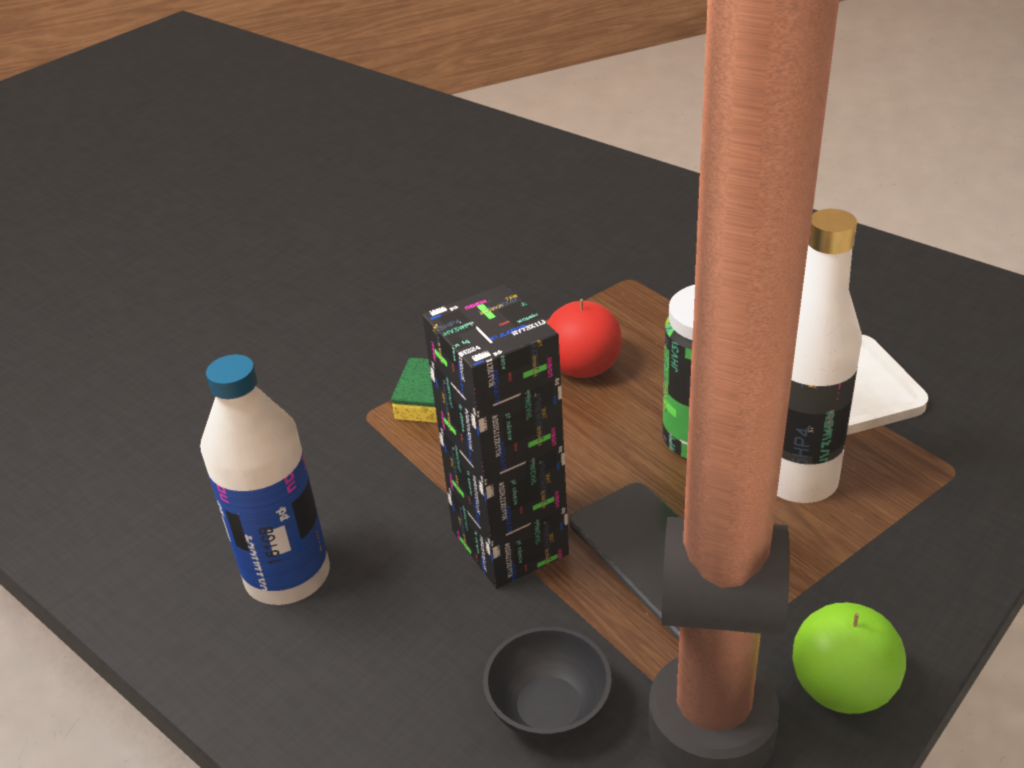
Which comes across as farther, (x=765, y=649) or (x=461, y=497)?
(x=461, y=497)

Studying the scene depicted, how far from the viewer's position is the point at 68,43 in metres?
2.731

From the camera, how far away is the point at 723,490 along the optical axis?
53.5 centimetres

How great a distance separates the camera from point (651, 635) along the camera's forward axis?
764 mm

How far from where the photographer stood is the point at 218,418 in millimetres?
721

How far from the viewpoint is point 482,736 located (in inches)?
28.00

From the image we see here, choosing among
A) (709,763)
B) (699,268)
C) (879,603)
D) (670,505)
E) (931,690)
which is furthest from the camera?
(670,505)

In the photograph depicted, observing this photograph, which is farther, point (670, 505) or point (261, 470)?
point (670, 505)

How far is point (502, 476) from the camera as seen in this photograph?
74.4 centimetres

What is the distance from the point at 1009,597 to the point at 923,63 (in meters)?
2.761

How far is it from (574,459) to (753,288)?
18.44 inches

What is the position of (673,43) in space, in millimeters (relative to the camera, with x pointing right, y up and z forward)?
(494, 1042, 3409)

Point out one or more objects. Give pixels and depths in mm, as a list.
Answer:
- bottle (262,487): 737 mm

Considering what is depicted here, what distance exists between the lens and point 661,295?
42.64 inches

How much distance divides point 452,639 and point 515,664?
0.058 meters

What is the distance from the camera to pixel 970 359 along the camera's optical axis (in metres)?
0.976

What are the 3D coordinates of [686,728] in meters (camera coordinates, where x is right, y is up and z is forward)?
(0.104, -0.206, 0.666)

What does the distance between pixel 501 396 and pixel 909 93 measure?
2694mm
